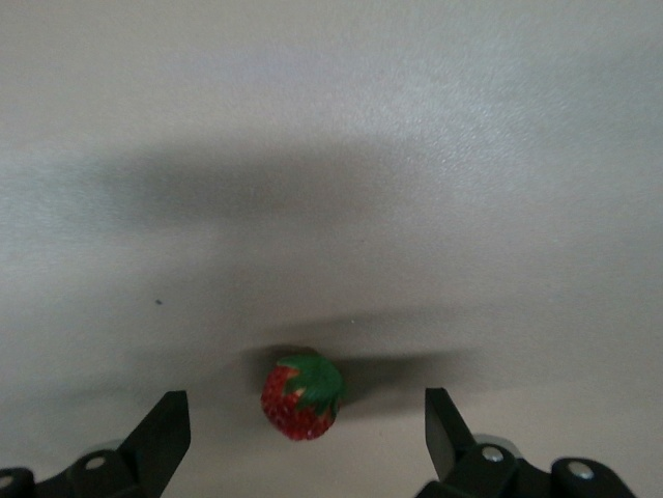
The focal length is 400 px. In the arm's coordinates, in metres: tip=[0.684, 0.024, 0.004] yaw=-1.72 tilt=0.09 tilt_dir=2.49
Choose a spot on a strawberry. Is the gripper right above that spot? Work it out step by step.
Strawberry: at (305, 386)
Going straight down, the gripper lands at: (307, 396)
Error right in the picture ≈ 0.000 m
Error up in the picture ≈ 0.008 m
Picture right, in the arm's axes = (cos(yaw), sin(yaw)) = (cos(-1.72), sin(-1.72)) = (-0.149, -0.989)
Picture up, in the arm's axes = (-sin(yaw), cos(yaw)) = (0.989, -0.149)
Move = error right · picture right + error up · picture up = 0.000 · (-0.149, -0.989) + 0.008 · (0.989, -0.149) = (0.008, -0.001) m
Goal = tip + move = (0.684, 0.024) + (0.008, -0.001) = (0.692, 0.023) m
Distance to move = √(0.008² + (-0.001)²) = 0.008 m
Lined up (within 0.02 m)? 0.008 < 0.02, so yes
